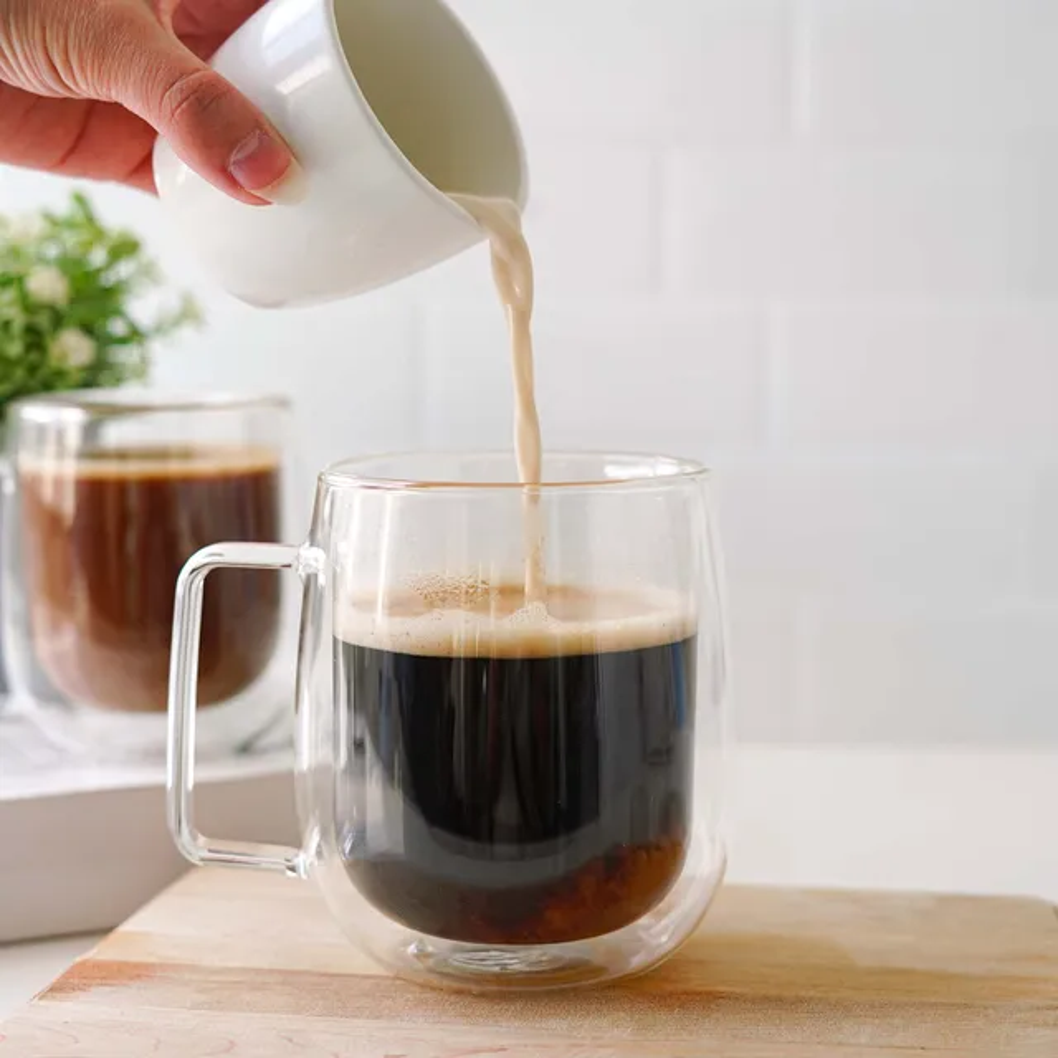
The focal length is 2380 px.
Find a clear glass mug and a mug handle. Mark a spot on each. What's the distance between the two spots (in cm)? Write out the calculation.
Clear glass mug: pixel (496, 713), depth: about 45.7 cm
Mug handle: pixel (190, 700), depth: about 48.8 cm
Offset in the image plane: about 6.3 cm
Depth offset = 48.8 - 45.7 = 3.1 cm
Straight-line distance = sqrt(offset in the image plane^2 + depth offset^2) = sqrt(6.3^2 + 3.1^2) = 7.0 cm
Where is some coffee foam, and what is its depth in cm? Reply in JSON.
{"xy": [513, 619], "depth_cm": 45.7}
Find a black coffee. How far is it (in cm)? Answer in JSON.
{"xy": [518, 771], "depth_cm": 45.9}
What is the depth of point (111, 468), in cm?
58.1
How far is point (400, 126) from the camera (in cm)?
51.8
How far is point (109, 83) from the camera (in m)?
0.471
